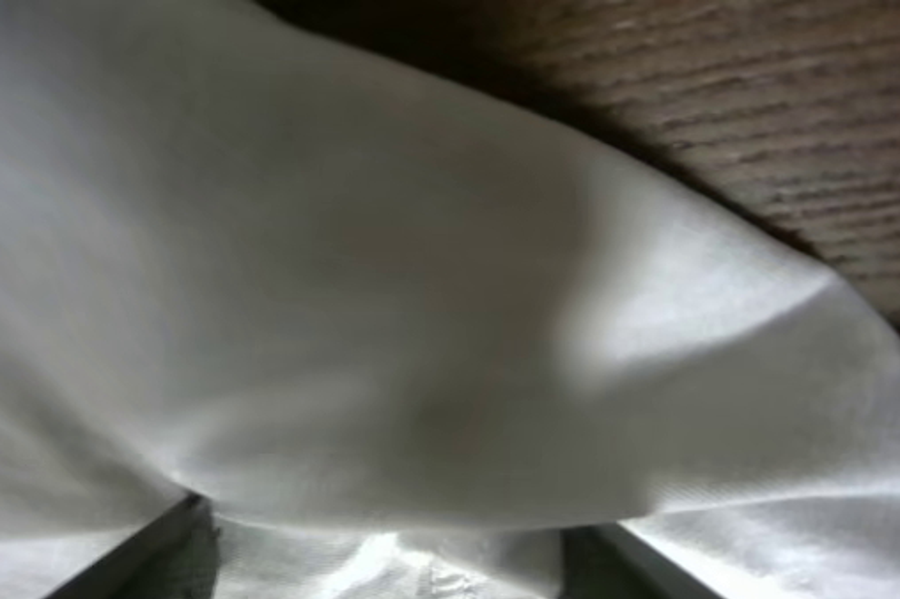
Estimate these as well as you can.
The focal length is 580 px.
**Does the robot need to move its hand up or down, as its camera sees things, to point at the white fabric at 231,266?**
up

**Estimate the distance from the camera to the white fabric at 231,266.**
7.4 cm

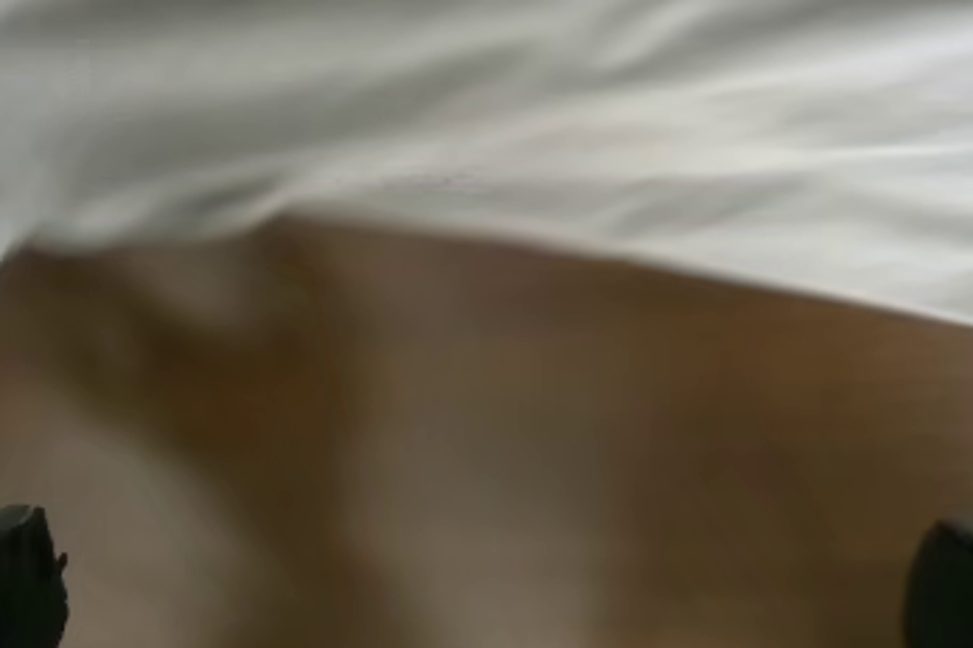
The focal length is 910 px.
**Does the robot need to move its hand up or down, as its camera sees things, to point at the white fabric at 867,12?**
up

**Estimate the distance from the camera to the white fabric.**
23.5 cm

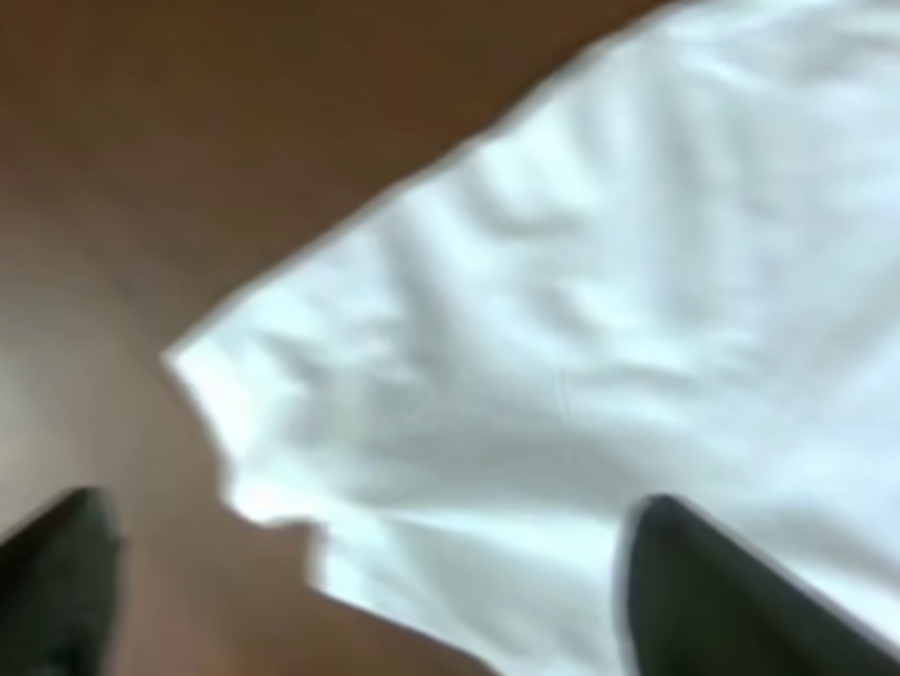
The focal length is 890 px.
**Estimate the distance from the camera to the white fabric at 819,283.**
26.5 cm

